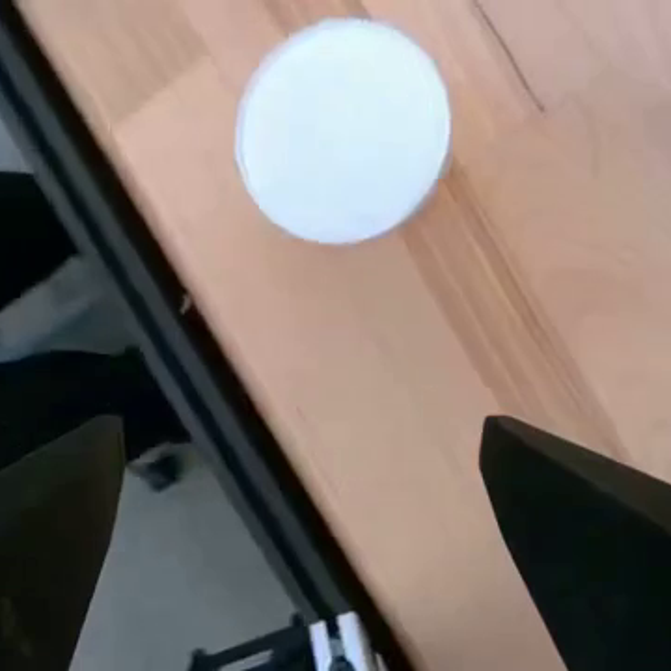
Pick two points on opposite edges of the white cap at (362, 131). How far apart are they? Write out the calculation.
Physical size ≈ 4.4 cm
Opposite edges: (235, 131), (450, 131)
Apparent size = 450 - 235 = 215 px
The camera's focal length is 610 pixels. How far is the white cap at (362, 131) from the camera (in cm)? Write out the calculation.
Distance from the camera = focal length * physical size / apparent size = 610 * 4.4 / 215 = 12.5 cm
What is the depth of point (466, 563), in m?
0.205
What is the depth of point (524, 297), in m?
0.182
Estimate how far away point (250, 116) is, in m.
0.129
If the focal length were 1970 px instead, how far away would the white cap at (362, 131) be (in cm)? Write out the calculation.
Distance from the camera = focal length * physical size / apparent size = 1970 * 4.4 / 215 = 40.3 cm
